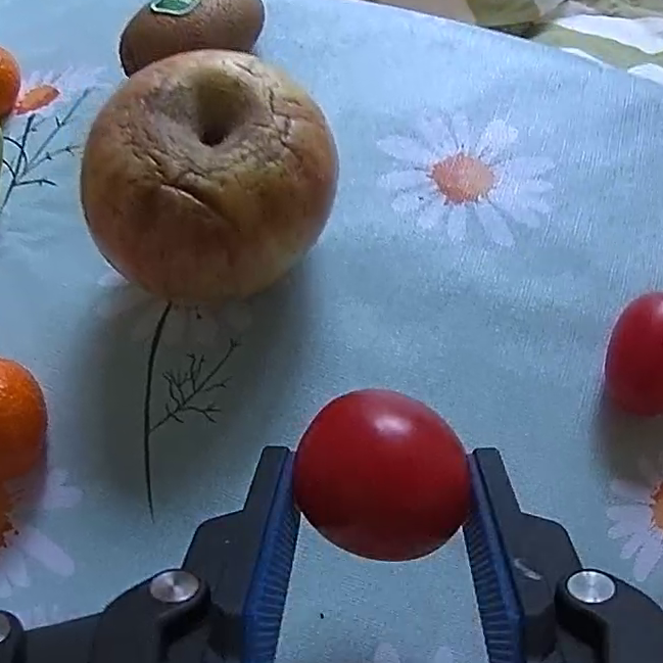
object width the small red tomato:
3cm
depth reading for the small red tomato:
10cm
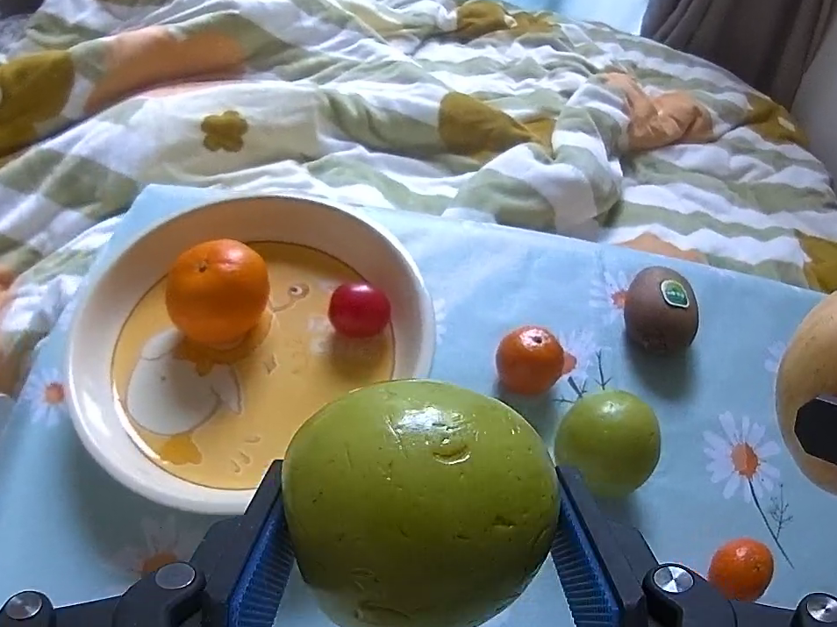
object width the small red fruit located at 360,309:
3cm
depth reading for the large green fruit located at 421,506:
8cm
